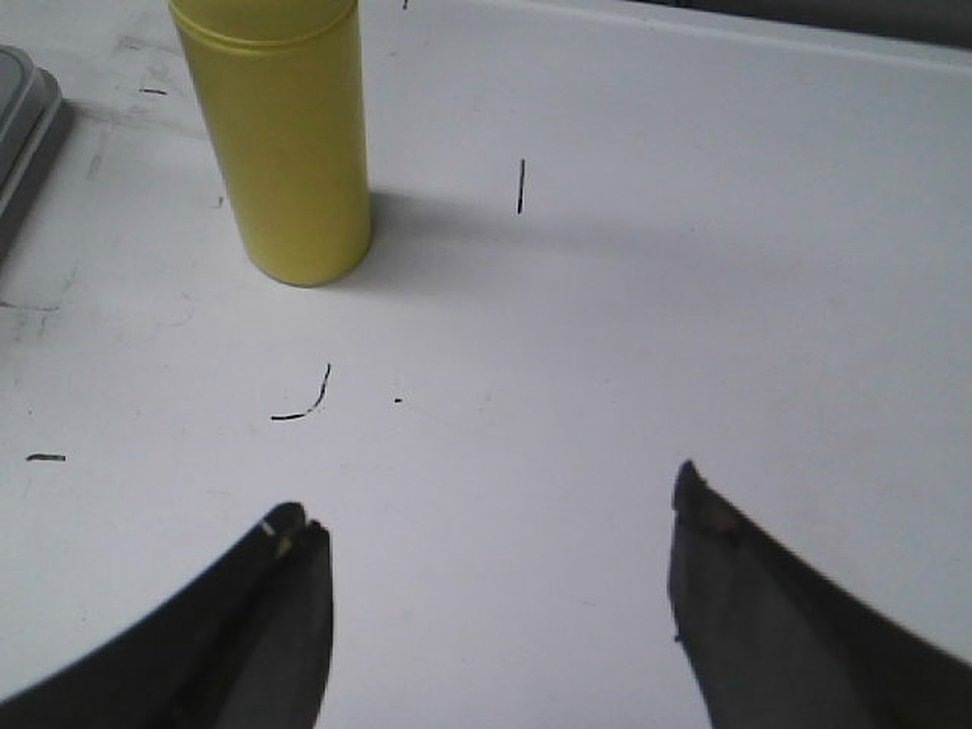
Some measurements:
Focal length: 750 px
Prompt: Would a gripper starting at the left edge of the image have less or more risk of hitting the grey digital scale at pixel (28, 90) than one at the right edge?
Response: more

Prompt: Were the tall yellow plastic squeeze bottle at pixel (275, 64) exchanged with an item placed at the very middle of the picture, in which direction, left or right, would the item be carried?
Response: left

